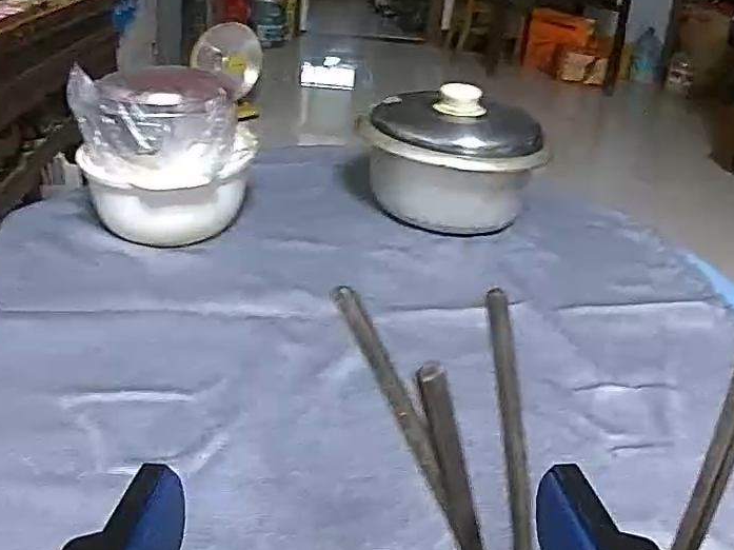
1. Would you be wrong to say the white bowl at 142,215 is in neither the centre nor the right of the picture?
No
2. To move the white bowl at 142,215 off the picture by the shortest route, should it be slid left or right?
Left
